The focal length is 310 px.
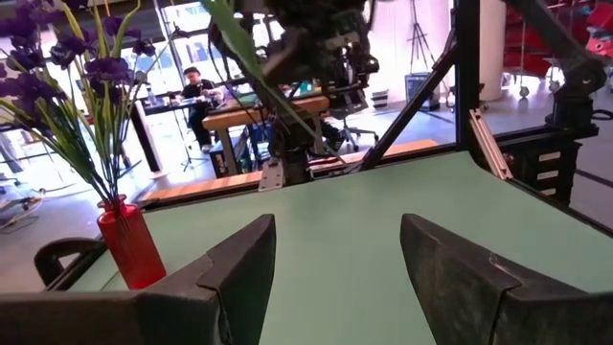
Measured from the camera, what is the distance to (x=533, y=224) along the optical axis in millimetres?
413

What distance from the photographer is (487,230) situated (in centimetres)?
42.0

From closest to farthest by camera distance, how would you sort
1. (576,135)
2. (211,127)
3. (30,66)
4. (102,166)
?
(30,66) → (102,166) → (576,135) → (211,127)

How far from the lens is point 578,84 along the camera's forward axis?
0.619m

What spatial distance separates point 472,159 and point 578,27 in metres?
4.720

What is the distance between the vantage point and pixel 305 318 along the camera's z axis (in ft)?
1.094

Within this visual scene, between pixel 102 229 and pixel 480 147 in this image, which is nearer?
pixel 102 229

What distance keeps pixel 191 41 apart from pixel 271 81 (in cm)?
424.2

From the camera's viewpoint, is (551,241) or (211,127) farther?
(211,127)

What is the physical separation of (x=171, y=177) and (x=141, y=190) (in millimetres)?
350

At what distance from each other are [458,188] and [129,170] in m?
4.278

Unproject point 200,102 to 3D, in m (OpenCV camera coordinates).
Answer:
(-1.313, -0.882, 3.726)

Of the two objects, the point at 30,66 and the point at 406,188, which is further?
the point at 406,188

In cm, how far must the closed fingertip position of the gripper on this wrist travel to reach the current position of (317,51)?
30.0

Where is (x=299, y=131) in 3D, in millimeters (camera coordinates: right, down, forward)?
(-21, -87, 621)

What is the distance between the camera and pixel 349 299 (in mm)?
349

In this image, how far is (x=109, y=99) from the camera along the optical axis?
320 millimetres

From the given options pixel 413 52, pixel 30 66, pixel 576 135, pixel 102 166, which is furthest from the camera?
pixel 413 52

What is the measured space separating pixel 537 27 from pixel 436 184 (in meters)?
0.395

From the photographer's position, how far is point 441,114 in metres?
3.990

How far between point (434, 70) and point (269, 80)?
0.389 metres

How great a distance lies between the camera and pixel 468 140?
0.634m

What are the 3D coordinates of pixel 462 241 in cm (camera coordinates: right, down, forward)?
(4.0, 1.7, 8.1)

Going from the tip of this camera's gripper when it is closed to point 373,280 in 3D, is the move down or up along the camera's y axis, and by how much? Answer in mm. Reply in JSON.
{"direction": "down", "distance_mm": 106}

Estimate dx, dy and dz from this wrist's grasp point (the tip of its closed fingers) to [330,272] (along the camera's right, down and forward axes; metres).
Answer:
(0.017, 0.105, 0.285)

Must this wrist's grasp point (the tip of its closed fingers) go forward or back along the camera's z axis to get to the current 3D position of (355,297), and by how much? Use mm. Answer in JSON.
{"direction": "forward", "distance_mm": 240}

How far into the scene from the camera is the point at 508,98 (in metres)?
4.185
